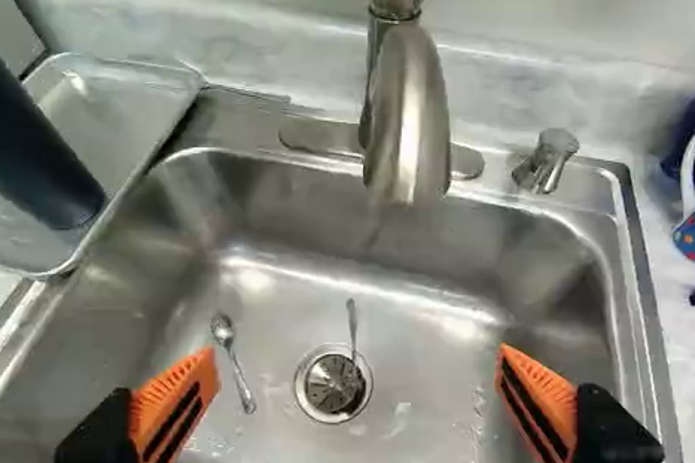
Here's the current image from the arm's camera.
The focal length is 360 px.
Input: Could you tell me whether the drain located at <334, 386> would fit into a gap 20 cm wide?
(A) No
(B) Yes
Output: B
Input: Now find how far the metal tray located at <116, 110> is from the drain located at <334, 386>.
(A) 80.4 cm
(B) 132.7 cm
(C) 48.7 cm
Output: C
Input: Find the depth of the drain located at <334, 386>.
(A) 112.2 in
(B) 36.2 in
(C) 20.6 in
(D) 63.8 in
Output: C
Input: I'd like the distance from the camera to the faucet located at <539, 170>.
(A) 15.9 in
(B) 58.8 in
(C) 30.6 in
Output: A
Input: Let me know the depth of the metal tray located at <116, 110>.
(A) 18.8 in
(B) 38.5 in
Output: A
